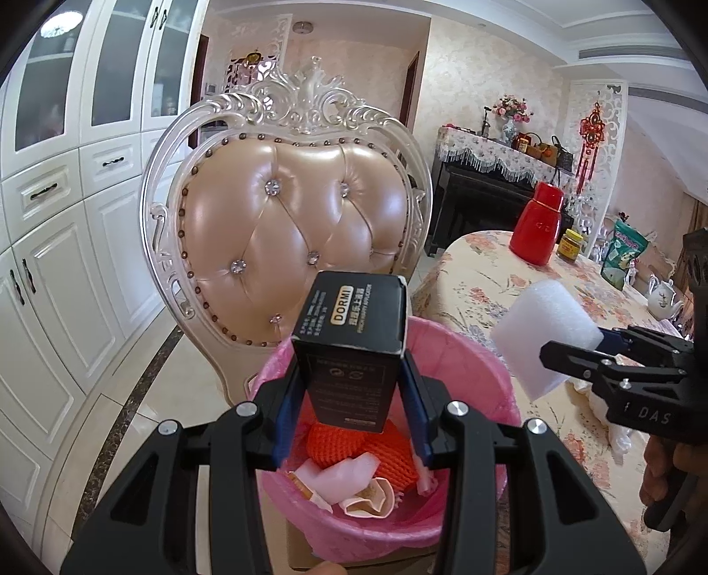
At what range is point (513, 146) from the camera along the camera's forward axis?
2.065m

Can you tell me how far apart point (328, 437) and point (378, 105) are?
402.5 centimetres

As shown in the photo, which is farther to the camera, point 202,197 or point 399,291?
point 202,197

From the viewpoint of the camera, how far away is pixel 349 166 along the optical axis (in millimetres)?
432

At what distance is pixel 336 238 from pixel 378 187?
12.7 centimetres

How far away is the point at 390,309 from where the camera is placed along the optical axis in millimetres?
99

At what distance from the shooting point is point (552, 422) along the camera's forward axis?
0.234m

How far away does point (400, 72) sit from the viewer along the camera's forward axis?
9.330 ft

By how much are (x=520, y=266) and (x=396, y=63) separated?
12.400ft

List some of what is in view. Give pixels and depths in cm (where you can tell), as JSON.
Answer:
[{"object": "foam block", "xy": [544, 332], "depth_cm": 14.7}, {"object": "green packet", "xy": [624, 257]}, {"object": "pink-lined bin", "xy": [469, 367], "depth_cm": 27.0}, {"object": "black box", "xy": [354, 345], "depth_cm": 8.9}, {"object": "tufted peach chair", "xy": [288, 212], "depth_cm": 39.1}]

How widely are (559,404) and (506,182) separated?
255.0 centimetres

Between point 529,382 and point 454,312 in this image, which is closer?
point 529,382

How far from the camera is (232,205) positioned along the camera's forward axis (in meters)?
0.349

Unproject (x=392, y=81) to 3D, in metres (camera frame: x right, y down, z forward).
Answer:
(0.558, -2.918, 2.938)

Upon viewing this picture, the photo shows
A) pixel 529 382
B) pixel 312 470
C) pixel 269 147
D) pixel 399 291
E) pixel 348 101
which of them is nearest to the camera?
pixel 399 291

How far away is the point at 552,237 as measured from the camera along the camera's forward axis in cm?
61.1

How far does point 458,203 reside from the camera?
7.280ft

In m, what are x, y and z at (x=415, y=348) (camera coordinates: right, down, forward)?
(0.074, 0.068, 0.313)
